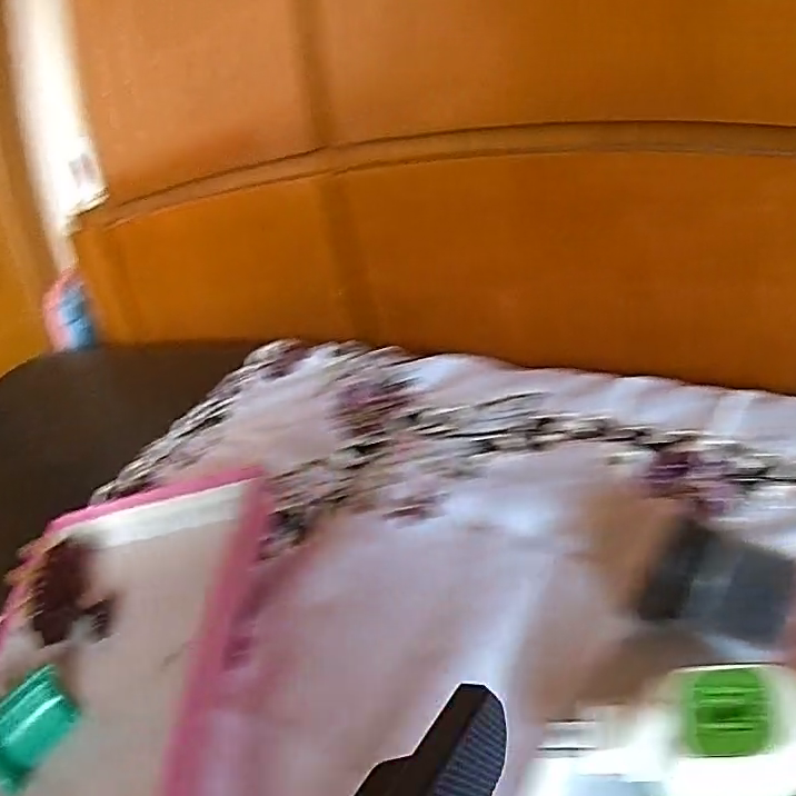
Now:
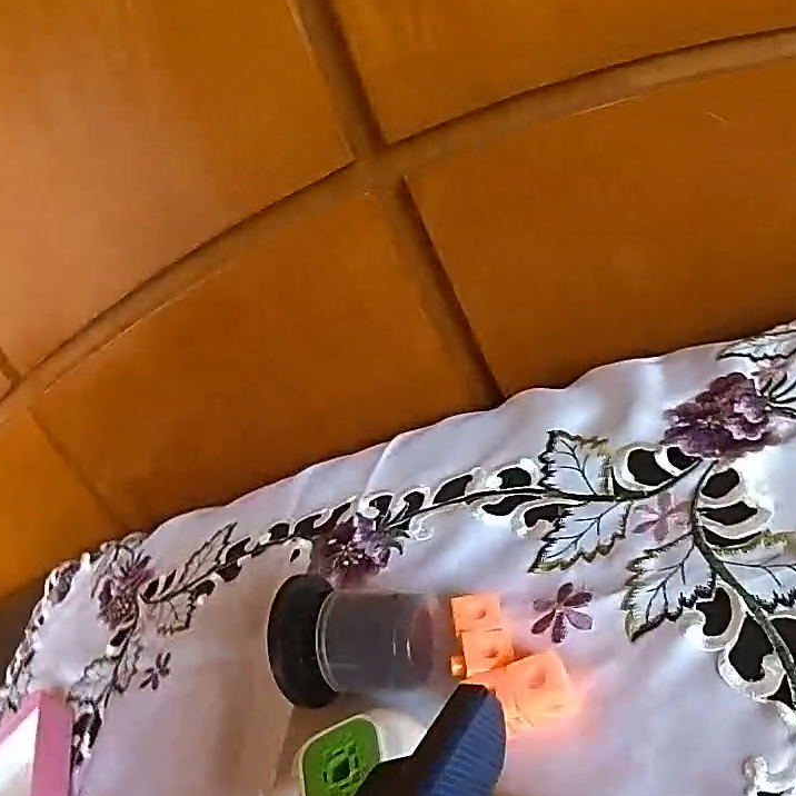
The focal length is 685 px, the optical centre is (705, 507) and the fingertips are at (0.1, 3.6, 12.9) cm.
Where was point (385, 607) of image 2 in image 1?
[785, 568]
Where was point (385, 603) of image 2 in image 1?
[785, 564]
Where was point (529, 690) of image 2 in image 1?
out of view
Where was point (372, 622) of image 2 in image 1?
[771, 577]
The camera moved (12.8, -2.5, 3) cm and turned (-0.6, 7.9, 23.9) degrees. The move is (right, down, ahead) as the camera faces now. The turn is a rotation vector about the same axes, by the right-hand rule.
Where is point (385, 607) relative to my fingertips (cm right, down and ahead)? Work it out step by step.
Same point in image 1: (785, 568)
Lens distortion: too large to triangulate
Depth by eye ≈ 24.9 cm
Right of the camera ≈ -12.7 cm
Down from the camera ≈ 4.0 cm
From the fingertips = (right, down, depth) − fingertips = (-12.7, 4.0, 24.9) − (0.1, 3.6, 12.9) = (-12.8, 0.4, 12.0) cm
Between the fingers? no
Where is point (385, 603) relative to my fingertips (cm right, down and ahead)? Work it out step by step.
Same point in image 1: (785, 564)
Lens distortion: too large to triangulate
Depth by eye ≈ 25.1 cm
Right of the camera ≈ -12.8 cm
Down from the camera ≈ 3.8 cm
From the fingertips = (right, down, depth) − fingertips = (-12.8, 3.8, 25.1) − (0.1, 3.6, 12.9) = (-12.9, 0.2, 12.2) cm
Between the fingers? no
